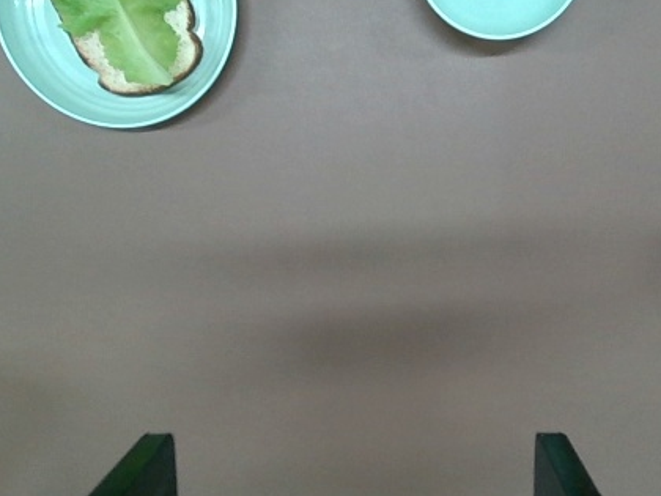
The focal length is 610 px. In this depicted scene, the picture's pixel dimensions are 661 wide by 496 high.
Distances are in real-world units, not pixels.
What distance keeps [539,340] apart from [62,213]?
0.452 m

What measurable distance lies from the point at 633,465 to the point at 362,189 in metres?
0.377

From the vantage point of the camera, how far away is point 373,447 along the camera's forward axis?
23.44 inches

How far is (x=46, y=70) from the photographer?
0.534 meters

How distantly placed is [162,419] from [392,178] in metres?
0.318

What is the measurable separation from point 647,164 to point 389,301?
264mm

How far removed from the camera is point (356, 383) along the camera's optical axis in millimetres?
583

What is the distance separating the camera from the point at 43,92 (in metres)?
0.529

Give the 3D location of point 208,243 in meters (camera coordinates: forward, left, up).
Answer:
(0.568, 0.109, 0.005)

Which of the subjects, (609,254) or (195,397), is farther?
(195,397)

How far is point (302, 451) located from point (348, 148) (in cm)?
29.3

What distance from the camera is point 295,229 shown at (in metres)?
0.558

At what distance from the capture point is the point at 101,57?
51.9cm

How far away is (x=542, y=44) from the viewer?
504 millimetres

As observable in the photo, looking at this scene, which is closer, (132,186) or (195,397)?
(132,186)

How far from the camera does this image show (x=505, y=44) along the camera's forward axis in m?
0.507

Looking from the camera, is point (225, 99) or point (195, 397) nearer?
point (225, 99)

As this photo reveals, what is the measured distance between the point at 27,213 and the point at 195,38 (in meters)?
0.222

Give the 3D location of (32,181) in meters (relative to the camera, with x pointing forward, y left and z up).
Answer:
(0.571, 0.265, 0.060)

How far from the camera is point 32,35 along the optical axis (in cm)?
52.9

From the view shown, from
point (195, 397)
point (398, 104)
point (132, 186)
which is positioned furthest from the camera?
point (195, 397)

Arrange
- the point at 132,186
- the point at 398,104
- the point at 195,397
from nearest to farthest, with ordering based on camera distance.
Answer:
the point at 398,104 → the point at 132,186 → the point at 195,397

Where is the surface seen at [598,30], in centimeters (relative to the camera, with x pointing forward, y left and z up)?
(49.7, -23.2, 18.8)
